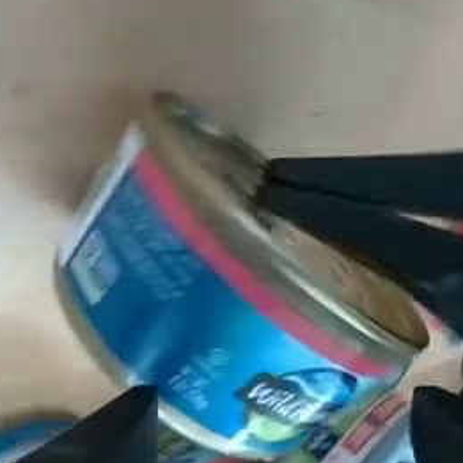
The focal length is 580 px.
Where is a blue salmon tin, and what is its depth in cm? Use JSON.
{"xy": [208, 318], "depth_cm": 10.8}
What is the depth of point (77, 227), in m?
0.125
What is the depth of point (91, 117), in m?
0.135
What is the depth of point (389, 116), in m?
0.199
